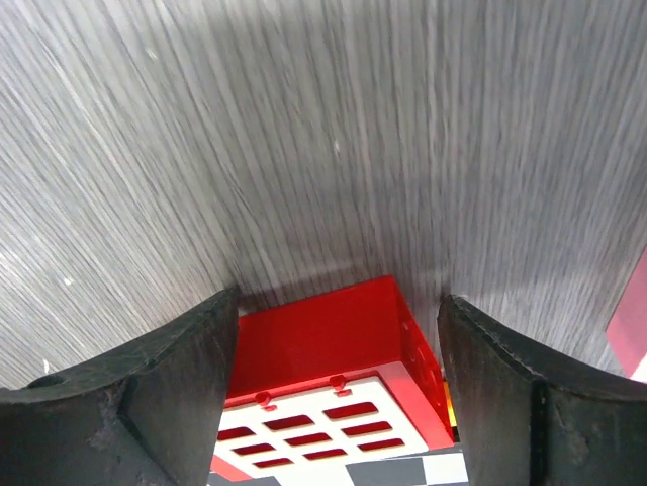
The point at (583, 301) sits 145 millimeters from the camera.
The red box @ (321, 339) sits 130 millimeters from the camera.
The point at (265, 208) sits 122 millimeters from the camera.
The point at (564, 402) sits 62 millimeters from the camera.
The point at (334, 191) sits 117 millimeters from the camera.
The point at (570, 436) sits 60 millimeters from the camera.
